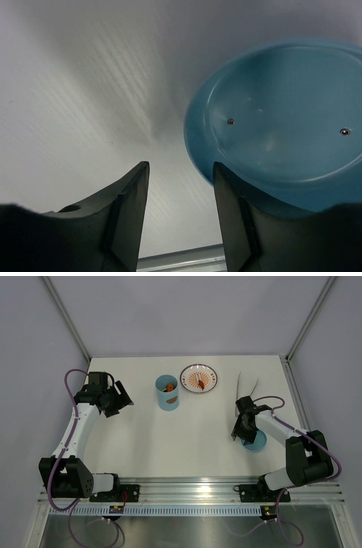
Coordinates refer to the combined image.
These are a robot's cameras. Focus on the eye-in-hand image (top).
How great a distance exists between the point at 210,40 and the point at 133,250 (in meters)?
0.112

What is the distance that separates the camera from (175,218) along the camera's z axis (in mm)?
220

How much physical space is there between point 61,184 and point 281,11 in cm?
20.6

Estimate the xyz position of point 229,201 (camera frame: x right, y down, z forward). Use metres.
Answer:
(0.021, 0.028, 0.098)

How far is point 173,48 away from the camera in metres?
0.120

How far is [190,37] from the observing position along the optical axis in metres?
0.117

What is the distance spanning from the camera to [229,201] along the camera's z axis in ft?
0.321

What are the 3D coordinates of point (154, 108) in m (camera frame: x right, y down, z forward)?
(-0.019, -0.019, 0.144)

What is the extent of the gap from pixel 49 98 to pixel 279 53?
140 mm

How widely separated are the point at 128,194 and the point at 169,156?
0.077 m

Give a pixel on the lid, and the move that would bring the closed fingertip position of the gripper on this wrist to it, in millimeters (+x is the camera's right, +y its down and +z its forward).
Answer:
(283, 131), offset (64, -24, -11)

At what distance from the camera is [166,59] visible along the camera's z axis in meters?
0.124

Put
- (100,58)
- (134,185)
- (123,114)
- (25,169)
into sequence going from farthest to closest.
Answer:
(25,169) > (123,114) > (100,58) > (134,185)

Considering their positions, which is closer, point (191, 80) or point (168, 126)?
point (191, 80)

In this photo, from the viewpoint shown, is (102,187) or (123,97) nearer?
(123,97)

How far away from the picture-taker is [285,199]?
5.96 inches

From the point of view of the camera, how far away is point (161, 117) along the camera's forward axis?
14.8 centimetres

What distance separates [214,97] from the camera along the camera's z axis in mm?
130
